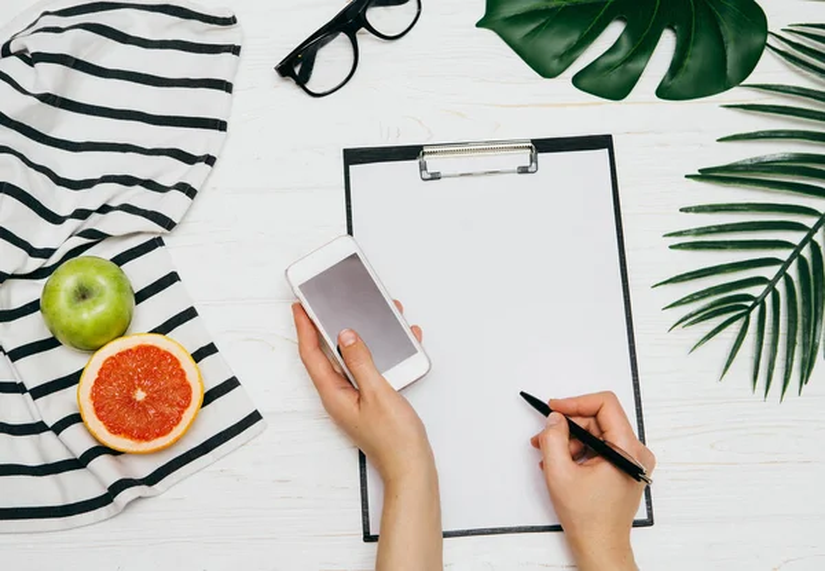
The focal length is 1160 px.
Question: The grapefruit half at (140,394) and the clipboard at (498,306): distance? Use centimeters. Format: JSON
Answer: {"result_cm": 29.7}

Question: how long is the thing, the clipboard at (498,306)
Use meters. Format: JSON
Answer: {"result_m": 0.323}

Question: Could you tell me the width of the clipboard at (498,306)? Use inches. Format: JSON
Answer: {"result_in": 7.3}

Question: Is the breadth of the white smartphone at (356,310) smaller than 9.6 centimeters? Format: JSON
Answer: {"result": true}

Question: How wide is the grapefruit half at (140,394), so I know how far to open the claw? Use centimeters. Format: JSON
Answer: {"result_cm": 10.0}

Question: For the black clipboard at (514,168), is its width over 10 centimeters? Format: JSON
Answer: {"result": true}

